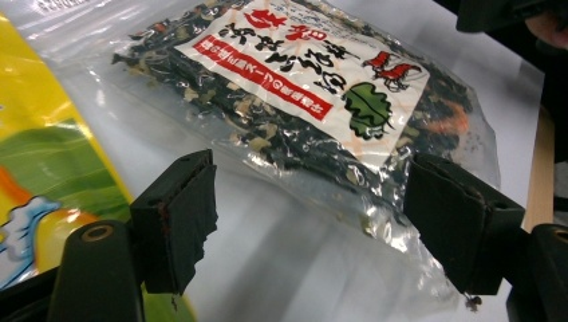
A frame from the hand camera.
Is it the spot at <445, 133> or the spot at <417, 254> that's farther from the camera?
a. the spot at <417, 254> b. the spot at <445, 133>
=> b
Estimate the camera's range to the spot at <232, 62>.
a. 79 mm b. 284 mm c. 150 mm
=> c
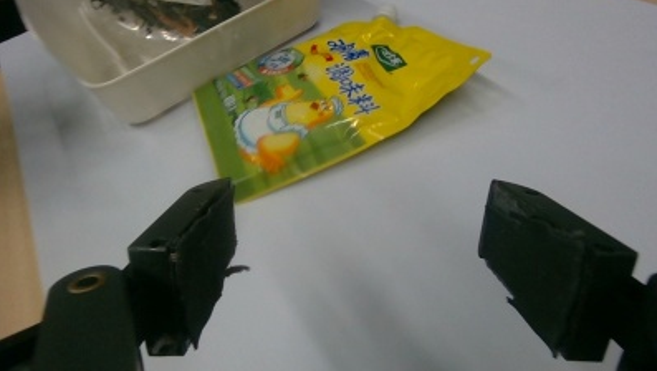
Is it the spot at <493, 164> or the spot at <220, 346> that's farther from the camera?
a. the spot at <220, 346> b. the spot at <493, 164>
=> b
Estimate the camera's range to the spot at <527, 348>.
a. 164 mm b. 850 mm c. 284 mm d. 491 mm
=> a
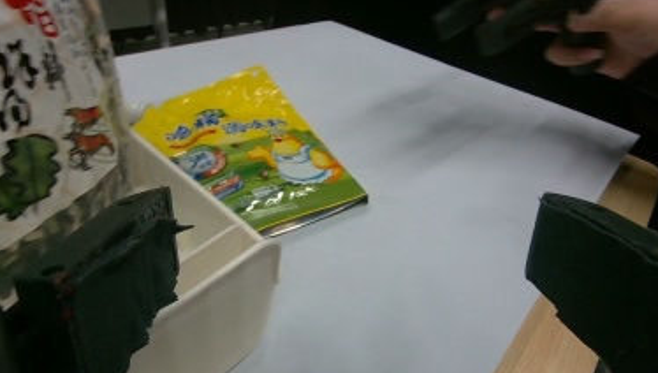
Is it the spot at <574, 280> or the spot at <160, 326> that's farther from the camera?
a. the spot at <160, 326> b. the spot at <574, 280>
=> a
Estimate the camera's range to the spot at <398, 153>.
a. 169 mm b. 357 mm
=> b
